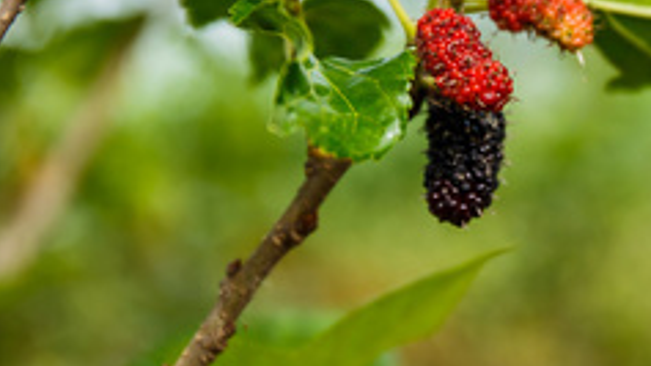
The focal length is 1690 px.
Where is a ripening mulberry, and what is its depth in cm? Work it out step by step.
Location: (462, 160)
Edges: (460, 224), (462, 105)
Apparent size = √((462 − 460)² + (224 − 105)²) = 119 px
Real size ≈ 2.2 cm
Depth = focal length × real size ÷ apparent size = 1690 × 2.2 ÷ 119 = 31.2 cm
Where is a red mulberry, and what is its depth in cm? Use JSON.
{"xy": [542, 12], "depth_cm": 32.7}
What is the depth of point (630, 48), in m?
0.381
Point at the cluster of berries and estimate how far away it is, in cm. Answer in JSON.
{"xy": [476, 64], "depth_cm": 30.0}
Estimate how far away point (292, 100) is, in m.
0.293
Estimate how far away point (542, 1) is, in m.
0.328
